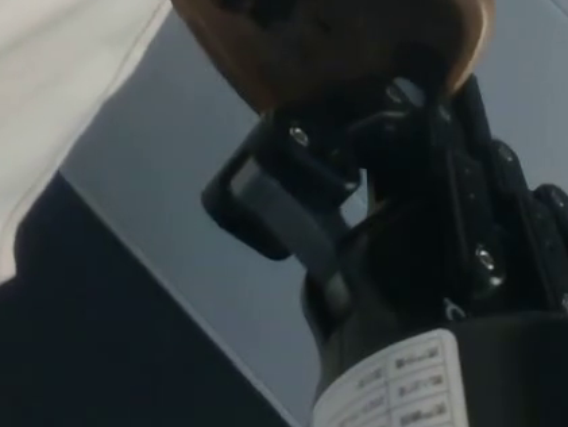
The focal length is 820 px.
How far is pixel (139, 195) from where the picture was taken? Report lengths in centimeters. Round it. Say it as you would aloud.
seventy-four centimetres
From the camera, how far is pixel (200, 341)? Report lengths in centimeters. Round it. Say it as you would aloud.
seventy-six centimetres
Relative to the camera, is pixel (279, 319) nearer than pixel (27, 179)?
no
